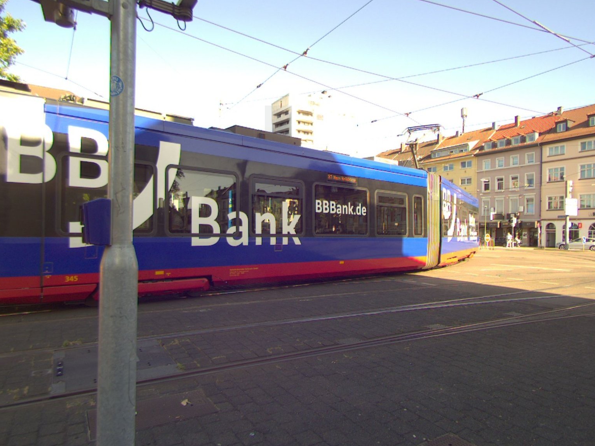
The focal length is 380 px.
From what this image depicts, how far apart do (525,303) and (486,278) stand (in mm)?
3820

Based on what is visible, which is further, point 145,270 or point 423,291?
point 423,291

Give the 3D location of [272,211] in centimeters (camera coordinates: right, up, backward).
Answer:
(-57, 24, -855)

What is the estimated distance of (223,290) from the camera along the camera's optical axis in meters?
8.10

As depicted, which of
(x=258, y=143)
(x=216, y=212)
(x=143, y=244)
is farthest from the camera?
(x=258, y=143)

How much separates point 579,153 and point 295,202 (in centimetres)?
5751

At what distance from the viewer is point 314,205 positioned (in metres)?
9.28

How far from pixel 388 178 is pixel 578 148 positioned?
5411cm

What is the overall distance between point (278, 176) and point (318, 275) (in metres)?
3.70

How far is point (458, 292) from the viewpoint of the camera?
28.0 ft

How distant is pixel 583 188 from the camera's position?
51.4 metres

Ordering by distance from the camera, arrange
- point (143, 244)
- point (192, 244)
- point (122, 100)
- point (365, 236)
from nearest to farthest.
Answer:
point (122, 100), point (143, 244), point (192, 244), point (365, 236)

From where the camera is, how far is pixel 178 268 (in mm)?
7038

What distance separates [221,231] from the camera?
7.62m

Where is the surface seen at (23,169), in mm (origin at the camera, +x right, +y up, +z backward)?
(-4059, 769, -5541)

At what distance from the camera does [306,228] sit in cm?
903

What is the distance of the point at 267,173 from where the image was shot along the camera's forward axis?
845cm

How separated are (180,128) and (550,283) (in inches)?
391

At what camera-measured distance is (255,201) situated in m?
7.97

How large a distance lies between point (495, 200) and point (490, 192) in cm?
152

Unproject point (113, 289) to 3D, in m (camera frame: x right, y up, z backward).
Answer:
(-3.15, -1.10, -6.46)

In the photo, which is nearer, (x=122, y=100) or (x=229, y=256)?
(x=122, y=100)

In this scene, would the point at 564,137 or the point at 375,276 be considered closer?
the point at 375,276
